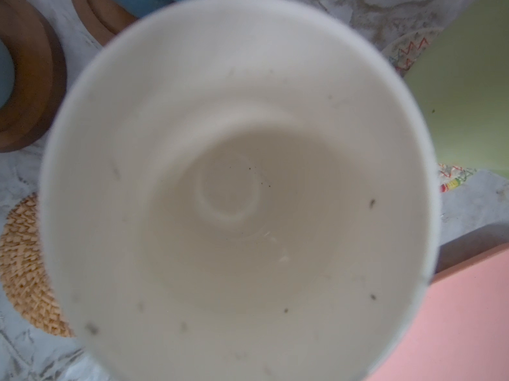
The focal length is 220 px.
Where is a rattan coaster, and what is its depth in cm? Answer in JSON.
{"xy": [25, 280], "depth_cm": 15.0}
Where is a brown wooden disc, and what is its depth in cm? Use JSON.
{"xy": [7, 129], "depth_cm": 14.4}
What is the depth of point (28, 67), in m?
0.143
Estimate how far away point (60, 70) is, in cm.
14.9
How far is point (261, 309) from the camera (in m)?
0.074
